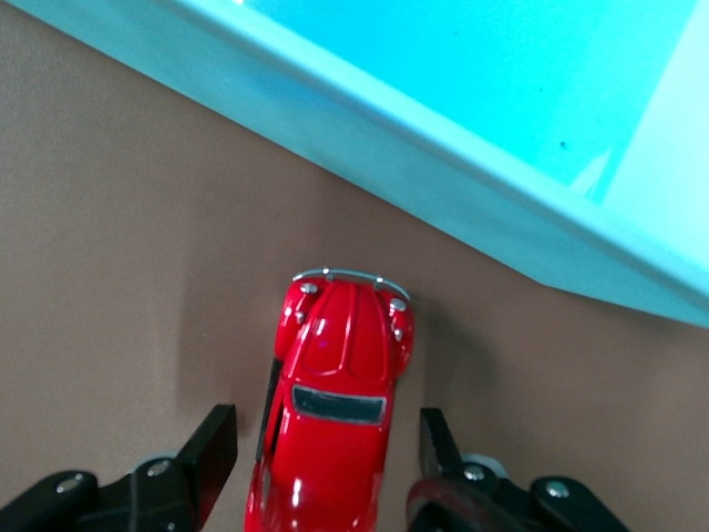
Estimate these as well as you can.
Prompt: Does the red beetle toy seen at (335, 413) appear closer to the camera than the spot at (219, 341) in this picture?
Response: yes

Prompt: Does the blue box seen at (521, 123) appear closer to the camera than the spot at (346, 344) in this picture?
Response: no

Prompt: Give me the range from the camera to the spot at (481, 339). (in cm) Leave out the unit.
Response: 17.0

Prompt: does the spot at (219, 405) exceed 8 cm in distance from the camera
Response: yes

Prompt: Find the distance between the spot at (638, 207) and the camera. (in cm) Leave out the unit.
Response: 16.9

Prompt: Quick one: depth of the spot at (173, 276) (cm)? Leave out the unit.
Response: 15.6

